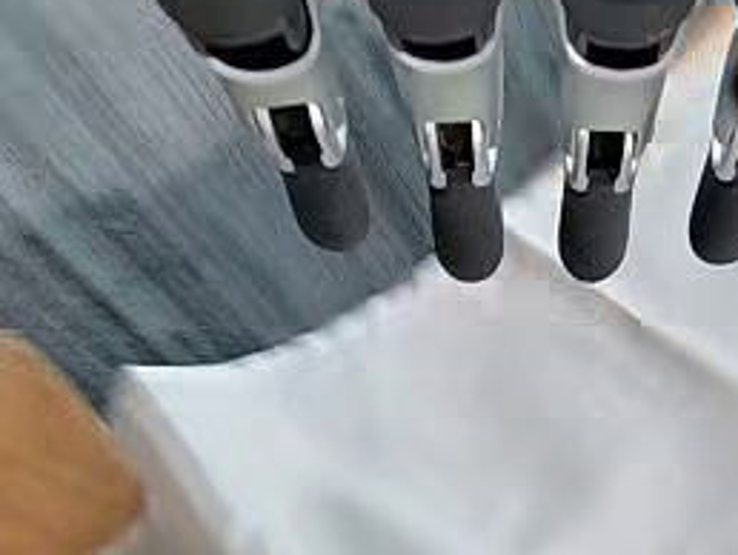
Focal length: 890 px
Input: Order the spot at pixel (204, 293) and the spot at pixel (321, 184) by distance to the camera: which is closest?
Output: the spot at pixel (321, 184)
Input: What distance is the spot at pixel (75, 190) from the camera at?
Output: about 0.619 m
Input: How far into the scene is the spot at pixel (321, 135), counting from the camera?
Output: about 0.156 m
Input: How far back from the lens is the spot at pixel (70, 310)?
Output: about 0.627 m
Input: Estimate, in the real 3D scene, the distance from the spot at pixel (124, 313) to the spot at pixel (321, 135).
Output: about 0.513 m
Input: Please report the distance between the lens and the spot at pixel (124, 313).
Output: about 0.642 m
